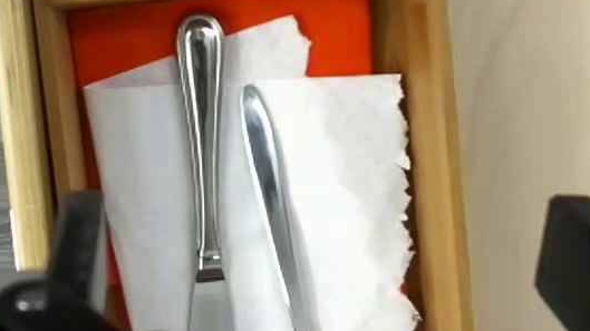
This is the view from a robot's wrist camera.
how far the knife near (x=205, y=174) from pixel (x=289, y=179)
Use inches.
About 1.4 in.
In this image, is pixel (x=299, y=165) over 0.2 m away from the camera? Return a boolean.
True
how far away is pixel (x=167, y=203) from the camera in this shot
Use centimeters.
About 35.0 cm.
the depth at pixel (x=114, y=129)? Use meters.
About 0.341 m.
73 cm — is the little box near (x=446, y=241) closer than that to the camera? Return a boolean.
True
